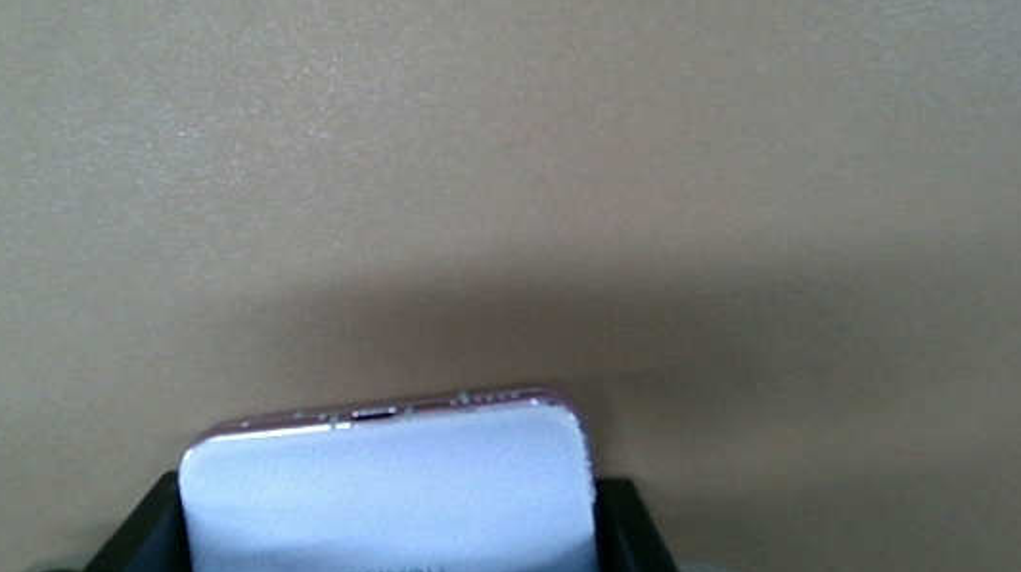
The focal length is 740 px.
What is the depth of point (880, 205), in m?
0.15
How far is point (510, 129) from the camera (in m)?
0.15
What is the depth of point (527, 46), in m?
0.15
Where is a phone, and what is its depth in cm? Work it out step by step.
Pixel: (384, 544)
Endpoints: (194, 567), (595, 533)
Apparent size = sqrt((595 - 194)^2 + (567 - 533)^2) = 402 px
Actual size ≈ 7.1 cm
Depth = focal length * actual size / apparent size = 740 * 7.1 / 402 = 13.1 cm
